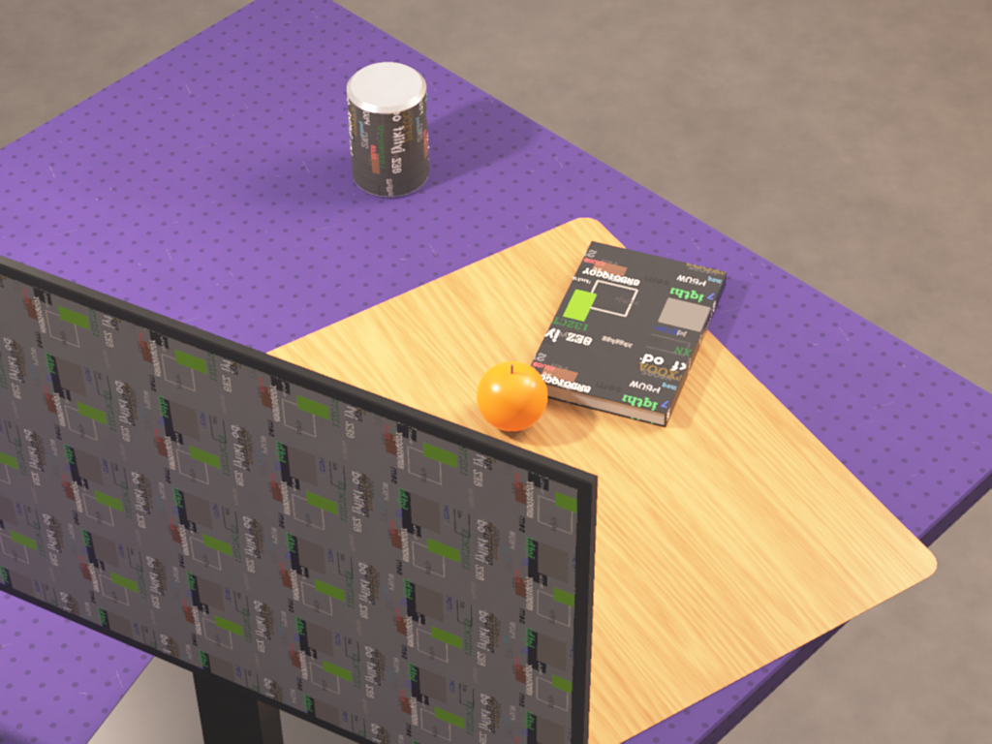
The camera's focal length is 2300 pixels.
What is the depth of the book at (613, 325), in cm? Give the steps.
Real size ~ 13.5 cm
Endpoints: (560, 303), (694, 359)
Size in pixels = sqrt((694 - 560)**2 + (359 - 303)**2) = 145 px
Distance = focal length * real size / size in pixels = 2300 * 13.5 / 145 = 214.1 cm
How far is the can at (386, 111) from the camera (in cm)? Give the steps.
Real size ~ 12.6 cm
Endpoints: (384, 63), (392, 197)
Size in pixels = sqrt((392 - 384)**2 + (197 - 63)**2) = 134 px
Distance = focal length * real size / size in pixels = 2300 * 12.6 / 134 = 216.3 cm
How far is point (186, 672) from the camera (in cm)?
178.2
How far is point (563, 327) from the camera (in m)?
2.036
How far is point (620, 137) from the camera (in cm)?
367.0
